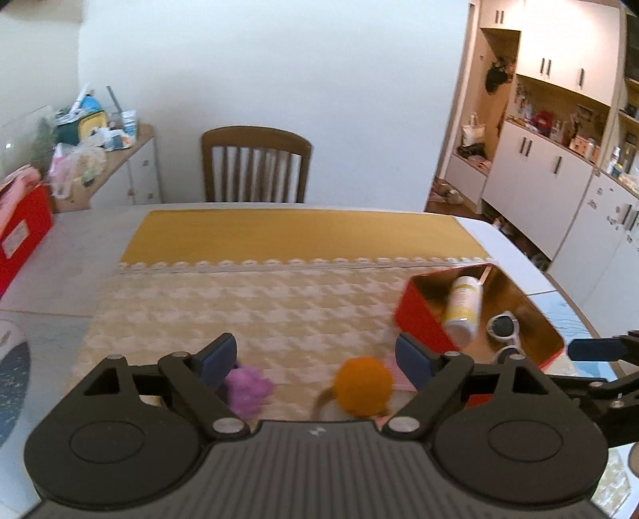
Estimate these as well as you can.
more distant of the spot at pixel (377, 26) / the spot at pixel (203, 282): The spot at pixel (377, 26)
more distant of the spot at pixel (552, 163) / the spot at pixel (436, 111): The spot at pixel (552, 163)
more distant of the spot at pixel (262, 389) / the spot at pixel (151, 243): The spot at pixel (151, 243)
